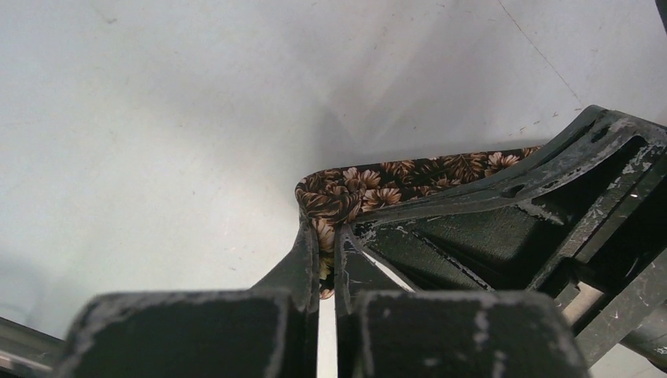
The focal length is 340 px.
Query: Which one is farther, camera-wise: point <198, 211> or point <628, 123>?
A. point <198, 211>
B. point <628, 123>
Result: A.
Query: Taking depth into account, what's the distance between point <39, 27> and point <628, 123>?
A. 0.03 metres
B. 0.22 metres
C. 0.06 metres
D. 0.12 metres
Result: B.
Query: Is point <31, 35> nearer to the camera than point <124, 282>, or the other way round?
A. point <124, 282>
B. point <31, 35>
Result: B.
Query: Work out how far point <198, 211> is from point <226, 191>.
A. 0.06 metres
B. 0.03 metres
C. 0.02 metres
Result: C.
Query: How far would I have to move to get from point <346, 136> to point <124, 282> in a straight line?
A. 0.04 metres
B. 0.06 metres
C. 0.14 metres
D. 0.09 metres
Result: C.
